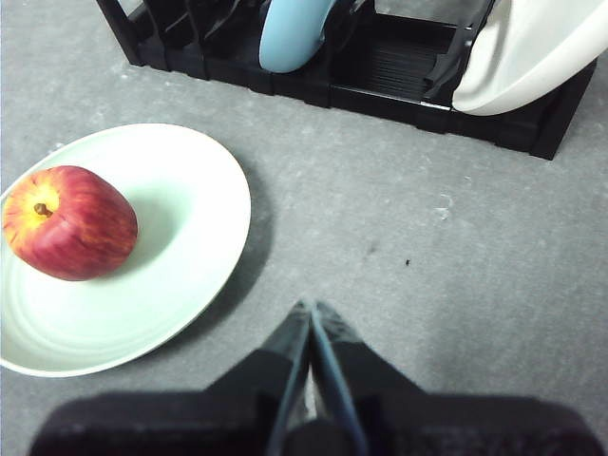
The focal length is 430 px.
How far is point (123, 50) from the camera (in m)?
0.420
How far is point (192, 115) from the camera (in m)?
0.382
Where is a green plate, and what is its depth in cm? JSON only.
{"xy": [181, 199], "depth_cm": 32.1}
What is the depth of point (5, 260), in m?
0.300
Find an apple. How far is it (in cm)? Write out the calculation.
Pixel: (69, 221)
Edge pixels: (39, 270), (100, 178)
Apparent size = sqrt((100 - 39)**2 + (270 - 178)**2) = 110 px
Physical size ~ 6.4 cm
Distance = focal length * physical size / apparent size = 430 * 6.4 / 110 = 25.0 cm
